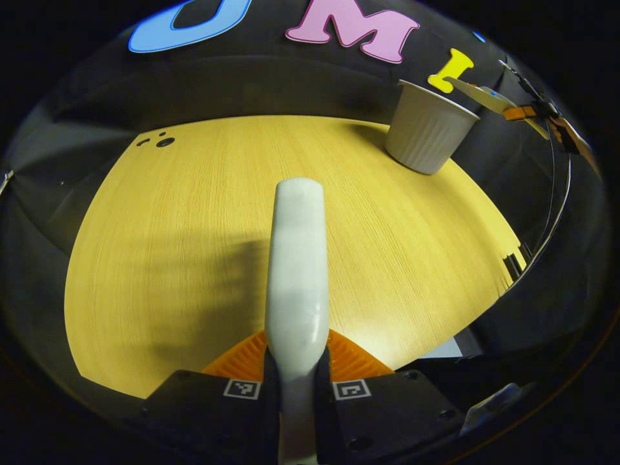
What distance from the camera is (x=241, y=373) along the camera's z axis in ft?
0.250

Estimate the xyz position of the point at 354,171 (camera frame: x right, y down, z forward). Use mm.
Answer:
(95, -145, 411)

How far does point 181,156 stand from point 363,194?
402 millimetres

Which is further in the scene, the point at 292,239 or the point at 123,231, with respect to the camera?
the point at 123,231

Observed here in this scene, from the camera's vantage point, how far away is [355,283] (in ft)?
0.836

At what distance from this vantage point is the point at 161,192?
0.296 meters

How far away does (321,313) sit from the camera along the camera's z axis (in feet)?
0.344

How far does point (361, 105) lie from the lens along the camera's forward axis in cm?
56.0

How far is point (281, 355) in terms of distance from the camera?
3.59 inches

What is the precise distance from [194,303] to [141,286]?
0.085 m

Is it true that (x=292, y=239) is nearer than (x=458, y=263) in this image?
Yes

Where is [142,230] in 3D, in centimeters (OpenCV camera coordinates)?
(-25.9, -0.5, 24.4)

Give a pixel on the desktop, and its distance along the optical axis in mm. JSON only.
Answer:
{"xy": [191, 226], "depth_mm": 267}

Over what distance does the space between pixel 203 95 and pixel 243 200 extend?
17.13 inches

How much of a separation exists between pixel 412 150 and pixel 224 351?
55.5cm

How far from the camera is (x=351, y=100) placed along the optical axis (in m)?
0.537

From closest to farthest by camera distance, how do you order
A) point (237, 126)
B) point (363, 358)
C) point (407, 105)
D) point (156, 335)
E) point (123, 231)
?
1. point (363, 358)
2. point (156, 335)
3. point (123, 231)
4. point (407, 105)
5. point (237, 126)

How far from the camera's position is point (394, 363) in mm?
191

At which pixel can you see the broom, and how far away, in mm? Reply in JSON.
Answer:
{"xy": [298, 258], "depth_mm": 118}
